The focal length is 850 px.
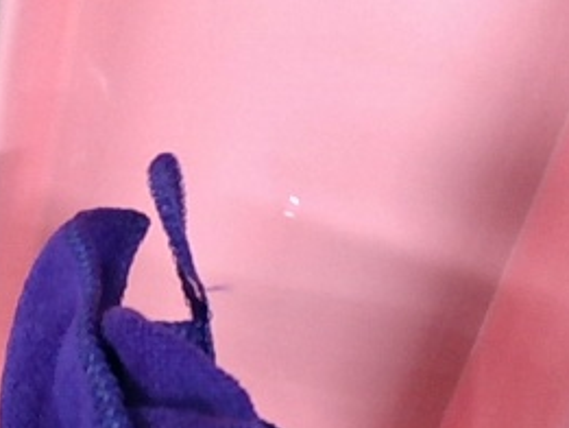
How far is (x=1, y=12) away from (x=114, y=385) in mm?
148

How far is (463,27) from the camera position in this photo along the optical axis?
36.2 centimetres

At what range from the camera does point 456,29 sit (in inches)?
14.25

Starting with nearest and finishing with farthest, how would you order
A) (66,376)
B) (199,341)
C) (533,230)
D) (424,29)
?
(66,376), (199,341), (424,29), (533,230)

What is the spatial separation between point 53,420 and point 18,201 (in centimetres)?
18.7

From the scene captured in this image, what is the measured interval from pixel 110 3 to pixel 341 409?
0.228m

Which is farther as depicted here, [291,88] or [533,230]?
[533,230]

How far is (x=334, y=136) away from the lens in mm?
375

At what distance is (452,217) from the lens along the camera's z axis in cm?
39.5

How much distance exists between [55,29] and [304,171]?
12.4cm

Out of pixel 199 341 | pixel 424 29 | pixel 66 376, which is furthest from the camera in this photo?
pixel 424 29

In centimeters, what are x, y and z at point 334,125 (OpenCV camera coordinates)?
(2.1, -3.8, 37.3)

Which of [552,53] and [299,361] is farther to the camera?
[299,361]

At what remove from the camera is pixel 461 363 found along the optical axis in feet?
1.401

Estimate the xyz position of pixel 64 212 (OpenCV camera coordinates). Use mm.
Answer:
(-100, 0, 376)

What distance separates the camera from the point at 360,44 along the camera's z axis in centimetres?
36.0

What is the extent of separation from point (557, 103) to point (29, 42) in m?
0.226

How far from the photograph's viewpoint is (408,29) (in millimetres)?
360

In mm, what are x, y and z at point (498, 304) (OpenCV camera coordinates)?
(100, 43, 411)

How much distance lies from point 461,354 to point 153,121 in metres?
0.190

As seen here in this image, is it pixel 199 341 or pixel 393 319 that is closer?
pixel 199 341

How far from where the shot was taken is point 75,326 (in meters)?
0.160

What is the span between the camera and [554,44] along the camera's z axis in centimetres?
36.9
